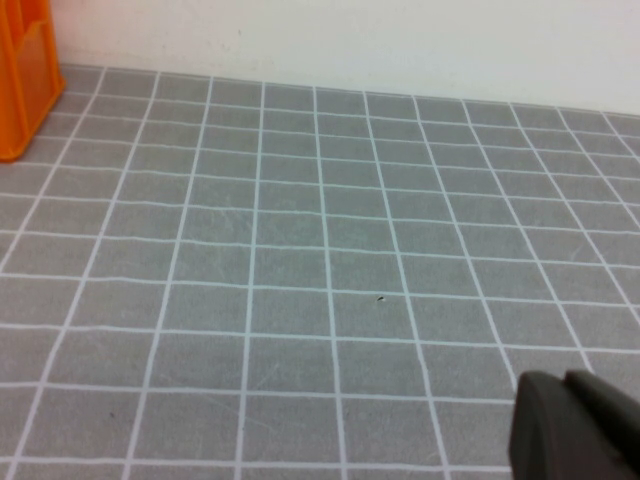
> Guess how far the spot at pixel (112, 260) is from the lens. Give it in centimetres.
36.3 cm
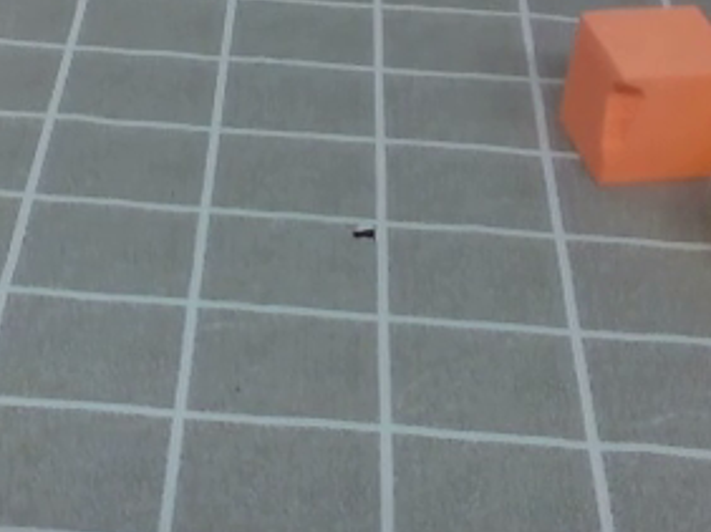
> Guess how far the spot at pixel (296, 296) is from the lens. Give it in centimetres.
40.2 cm
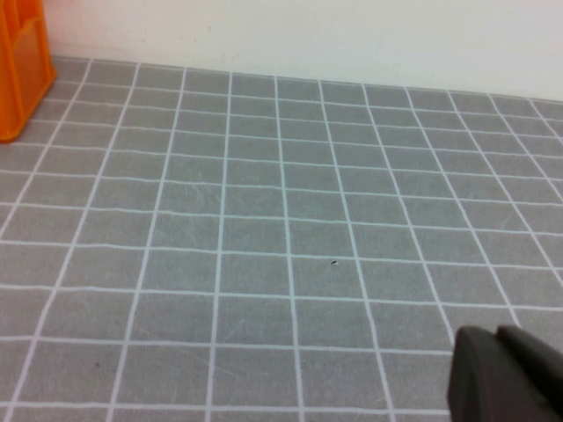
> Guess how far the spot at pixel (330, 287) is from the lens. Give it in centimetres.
34.8 cm
